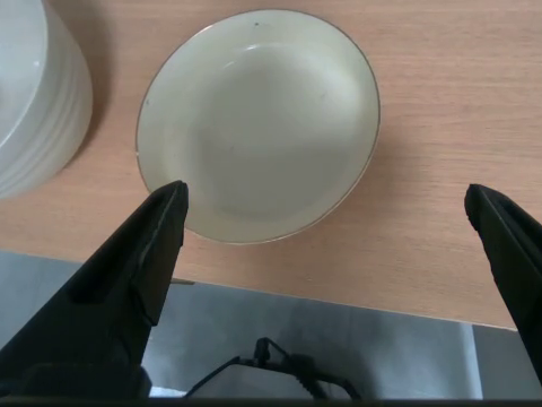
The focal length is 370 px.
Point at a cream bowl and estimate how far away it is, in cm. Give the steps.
Location: (260, 118)
Edges: (182, 46), (338, 202)
Span in the image = sqrt((338 - 182)^2 + (202 - 46)^2) = 221 px
Physical span: about 13.9 cm
Depth = focal length * physical span / span in the image = 370 * 13.9 / 221 = 23.3 cm
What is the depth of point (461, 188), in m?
0.21
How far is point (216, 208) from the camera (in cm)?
23.0
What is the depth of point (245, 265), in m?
0.22
